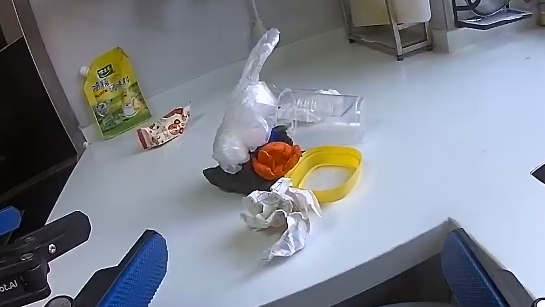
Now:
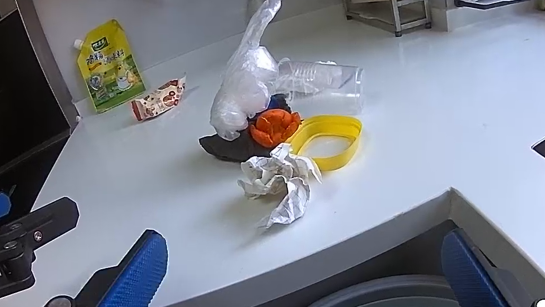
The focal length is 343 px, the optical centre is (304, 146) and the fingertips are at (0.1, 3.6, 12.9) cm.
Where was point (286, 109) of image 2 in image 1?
[287, 141]
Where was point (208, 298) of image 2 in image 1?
out of view
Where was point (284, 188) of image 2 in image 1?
[284, 222]
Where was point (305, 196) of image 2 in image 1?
[305, 229]
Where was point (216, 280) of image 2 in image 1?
out of view
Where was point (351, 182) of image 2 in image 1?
[351, 212]
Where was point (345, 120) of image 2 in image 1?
[345, 151]
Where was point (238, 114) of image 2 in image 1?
[239, 148]
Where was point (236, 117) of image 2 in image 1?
[238, 151]
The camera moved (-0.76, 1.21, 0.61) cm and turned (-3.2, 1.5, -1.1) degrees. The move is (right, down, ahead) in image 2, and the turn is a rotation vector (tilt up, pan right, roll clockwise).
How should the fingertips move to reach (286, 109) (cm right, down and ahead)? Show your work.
Same point in image 1: (287, 141)
Lens distortion: too large to triangulate
Depth by eye ≈ 34.8 cm
Right of the camera = (x − centre x) × depth / focal length = (286 − 304) × 34.8 / 343 = -1.8 cm
Down from the camera = (y − centre y) × depth / focal length = (109 − 146) × 34.8 / 343 = -3.8 cm
From the fingertips = (right, down, depth) − fingertips = (-1.8, -3.8, 34.8) − (0.1, 3.6, 12.9) = (-1.9, -7.4, 21.9) cm
Would the fingertips close on that exact spot? no
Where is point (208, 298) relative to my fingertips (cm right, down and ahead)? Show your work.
Same point in image 1: out of view, so can't triangulate
Depth by eye ≈ 22.7 cm
Right of the camera ≈ -7.1 cm
Down from the camera ≈ 11.2 cm
From the fingertips = (right, down, depth) − fingertips = (-7.1, 11.2, 22.7) − (0.1, 3.6, 12.9) = (-7.2, 7.6, 9.8) cm
Would the fingertips close on that exact spot? no
